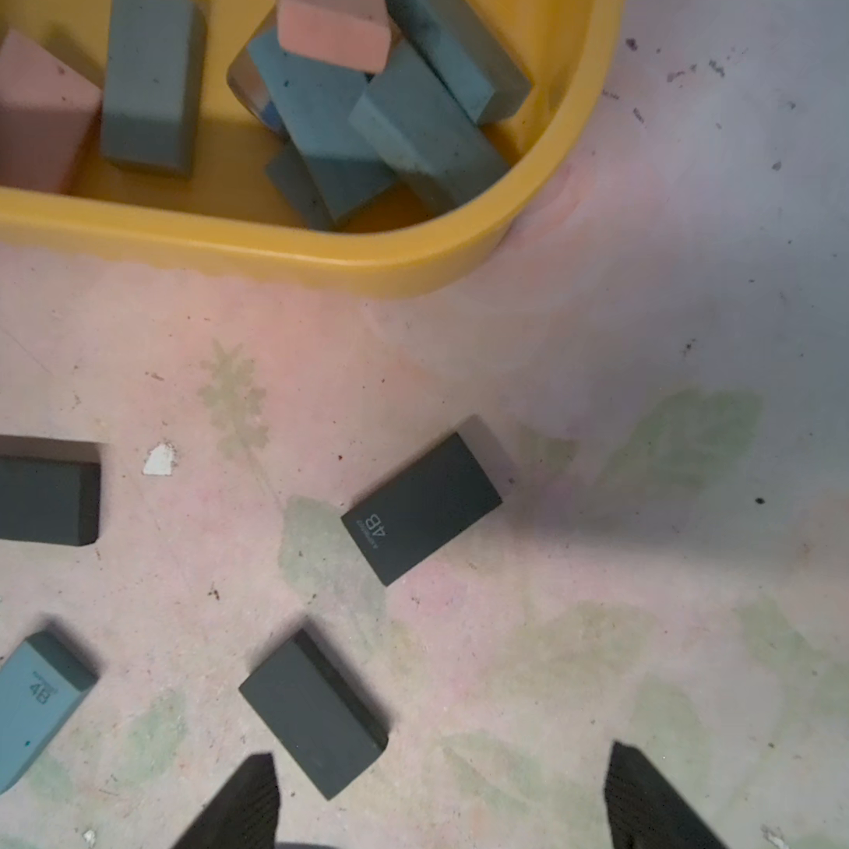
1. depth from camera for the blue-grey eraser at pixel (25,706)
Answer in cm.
16.9 cm.
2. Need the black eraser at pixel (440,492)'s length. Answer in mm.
44 mm.
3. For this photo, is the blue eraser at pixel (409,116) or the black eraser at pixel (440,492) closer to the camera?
The blue eraser.
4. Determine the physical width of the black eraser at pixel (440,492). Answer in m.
0.025 m.
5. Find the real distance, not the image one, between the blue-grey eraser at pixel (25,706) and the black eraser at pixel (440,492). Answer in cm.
14.9 cm.
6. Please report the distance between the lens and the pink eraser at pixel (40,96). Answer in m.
0.153 m.
